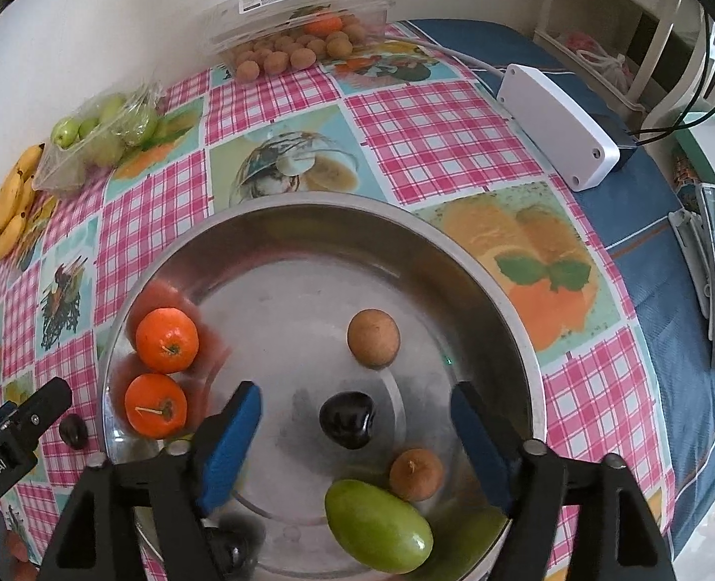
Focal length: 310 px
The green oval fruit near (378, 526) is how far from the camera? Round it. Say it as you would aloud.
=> ten centimetres
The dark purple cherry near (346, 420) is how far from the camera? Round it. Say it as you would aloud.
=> thirteen centimetres
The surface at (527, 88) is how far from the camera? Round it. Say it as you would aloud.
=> eighteen centimetres
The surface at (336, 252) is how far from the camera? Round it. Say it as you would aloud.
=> seventeen centimetres
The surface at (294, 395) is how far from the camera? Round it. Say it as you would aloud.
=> fifteen centimetres
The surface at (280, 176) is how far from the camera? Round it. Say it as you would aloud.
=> twenty centimetres
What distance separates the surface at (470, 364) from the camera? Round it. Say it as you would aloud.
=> fourteen centimetres
